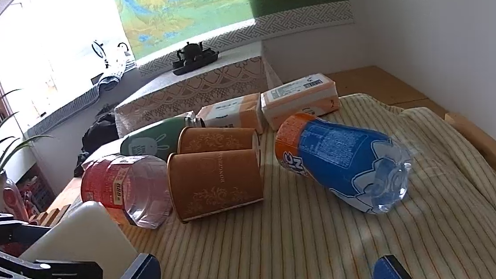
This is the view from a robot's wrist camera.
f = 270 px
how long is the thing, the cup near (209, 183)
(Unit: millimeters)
roughly 85 millimeters

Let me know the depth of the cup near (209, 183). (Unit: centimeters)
roughly 24.3 centimeters

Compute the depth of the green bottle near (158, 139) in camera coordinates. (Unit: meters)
roughly 0.343 meters

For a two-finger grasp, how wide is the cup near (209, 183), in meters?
roughly 0.059 meters

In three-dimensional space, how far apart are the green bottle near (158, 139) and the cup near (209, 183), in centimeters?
roughly 14.8 centimeters

